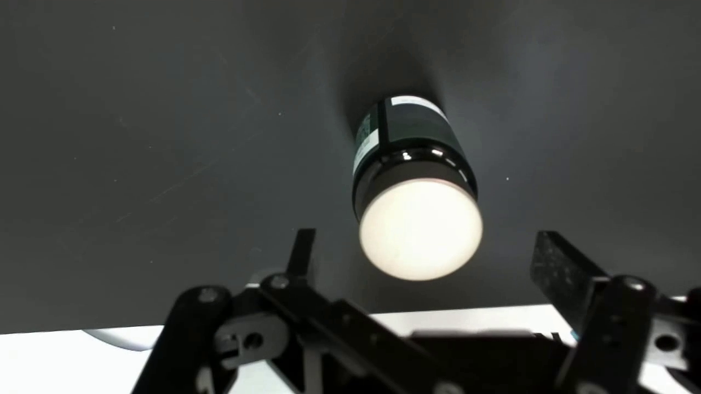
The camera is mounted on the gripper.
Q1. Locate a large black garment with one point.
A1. I can't see the large black garment here.

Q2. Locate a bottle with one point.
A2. (418, 131)

